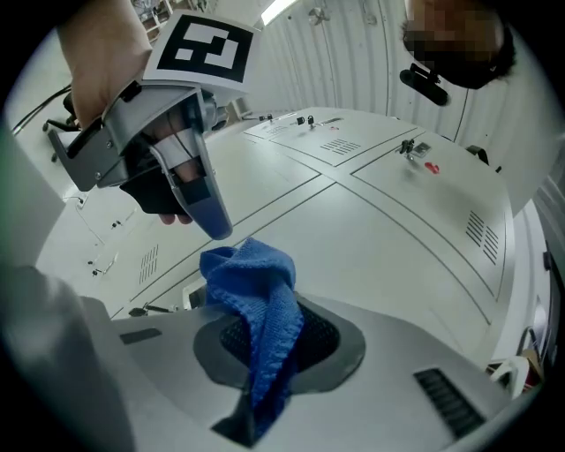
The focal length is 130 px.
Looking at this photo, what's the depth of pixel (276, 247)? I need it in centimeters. That's 14.2 cm.
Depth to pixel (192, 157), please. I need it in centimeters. About 7.3 cm.
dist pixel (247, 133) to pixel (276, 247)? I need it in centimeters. Looks like 57.7 cm.
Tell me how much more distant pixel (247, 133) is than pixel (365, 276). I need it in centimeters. About 40.4 cm.
